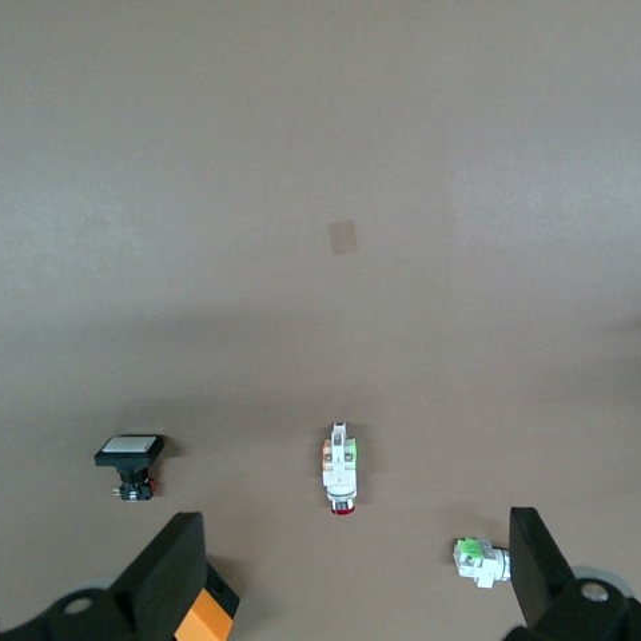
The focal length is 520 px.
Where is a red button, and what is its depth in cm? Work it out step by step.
Pixel: (342, 470)
Opposite edges: (339, 423), (339, 514)
Size in the image = 514 − 423 = 91 px
Actual size ≈ 8.5 cm
Distance from the camera = focal length × actual size / size in the image = 520 × 8.5 / 91 = 48.6 cm
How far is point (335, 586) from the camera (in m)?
0.530
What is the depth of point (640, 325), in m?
0.501
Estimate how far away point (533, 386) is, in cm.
50.5
